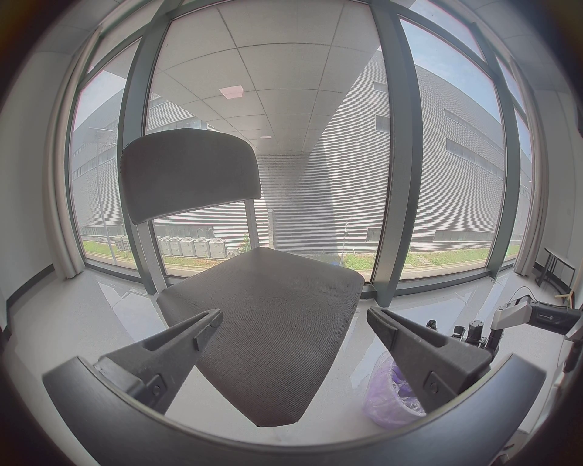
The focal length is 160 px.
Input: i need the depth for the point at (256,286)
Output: 32.6 cm
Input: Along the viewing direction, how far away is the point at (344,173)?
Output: 71.6 cm
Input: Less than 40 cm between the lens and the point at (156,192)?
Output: yes
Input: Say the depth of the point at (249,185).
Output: 47.8 cm
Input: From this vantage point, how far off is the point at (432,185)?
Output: 71.3 cm
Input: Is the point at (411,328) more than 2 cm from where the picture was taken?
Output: yes
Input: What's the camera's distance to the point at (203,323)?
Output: 7.3 cm
